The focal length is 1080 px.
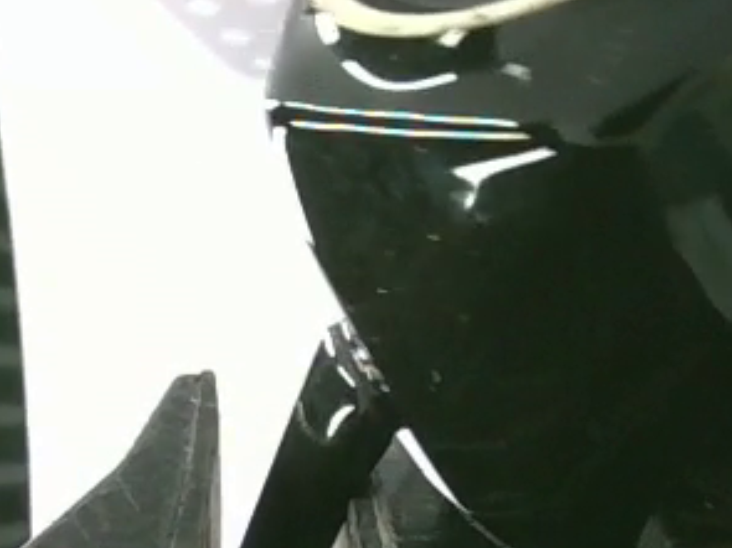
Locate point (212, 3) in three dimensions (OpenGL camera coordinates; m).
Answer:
(-0.094, 0.164, -0.651)

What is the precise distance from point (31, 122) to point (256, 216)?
21.9 centimetres

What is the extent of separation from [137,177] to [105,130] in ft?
0.16

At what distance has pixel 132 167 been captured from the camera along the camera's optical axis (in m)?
0.81

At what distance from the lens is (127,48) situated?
0.81m

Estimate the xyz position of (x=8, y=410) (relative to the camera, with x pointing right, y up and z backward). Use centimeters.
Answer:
(-82.3, -31.3, -242.1)

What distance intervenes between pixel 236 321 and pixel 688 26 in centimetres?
71.3

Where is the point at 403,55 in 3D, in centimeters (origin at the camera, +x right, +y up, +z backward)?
(0.3, 1.8, -8.8)

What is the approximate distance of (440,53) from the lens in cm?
8.7

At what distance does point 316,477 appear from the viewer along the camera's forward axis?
0.360 feet

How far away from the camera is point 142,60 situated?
81.0 cm

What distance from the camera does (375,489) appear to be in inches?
4.44

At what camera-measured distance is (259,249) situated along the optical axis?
0.78m

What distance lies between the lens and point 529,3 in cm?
8.6

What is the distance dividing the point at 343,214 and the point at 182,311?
719 millimetres

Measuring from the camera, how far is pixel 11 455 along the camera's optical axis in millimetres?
2407

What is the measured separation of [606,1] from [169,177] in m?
0.74

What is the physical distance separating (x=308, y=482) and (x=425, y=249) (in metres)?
0.03
